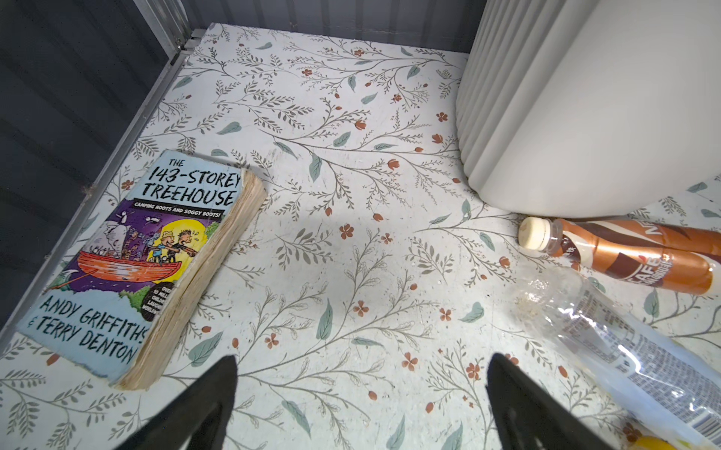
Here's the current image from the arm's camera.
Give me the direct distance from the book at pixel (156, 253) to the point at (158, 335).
0.073 m
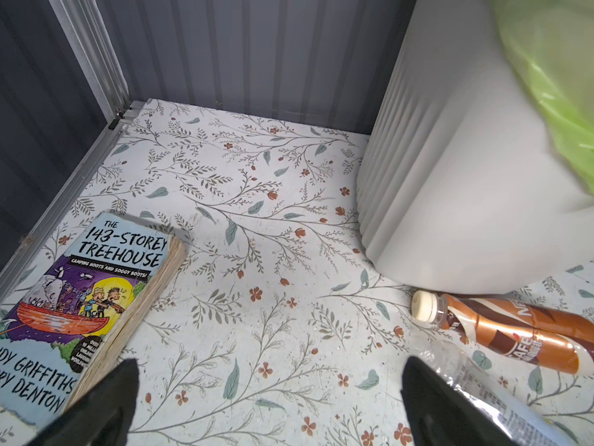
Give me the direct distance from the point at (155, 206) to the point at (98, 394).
0.343 m
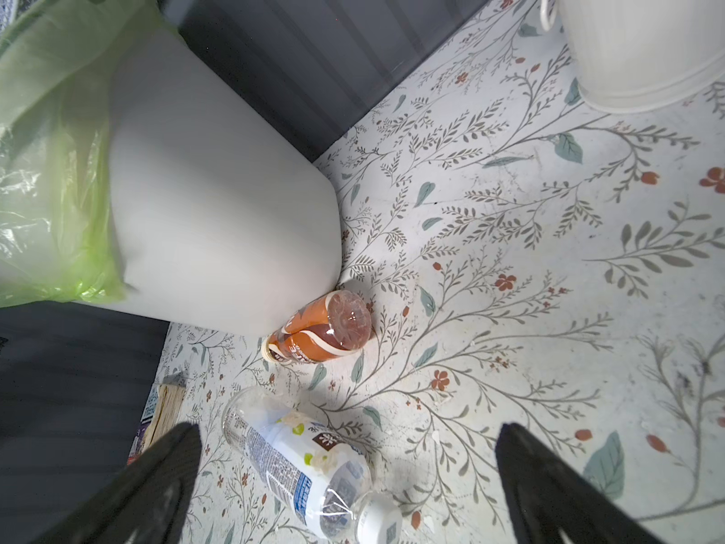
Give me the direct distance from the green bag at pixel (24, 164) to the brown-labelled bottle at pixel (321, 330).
0.217 m
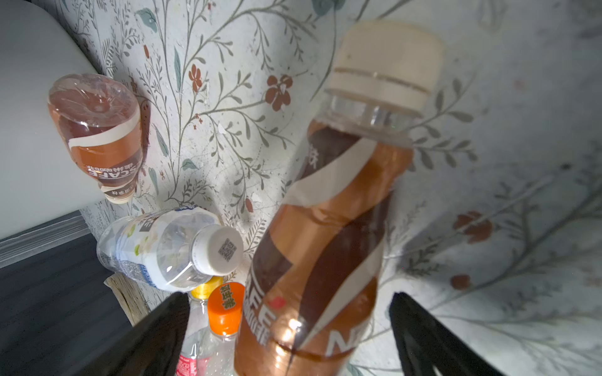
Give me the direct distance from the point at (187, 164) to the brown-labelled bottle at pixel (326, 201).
0.164 m
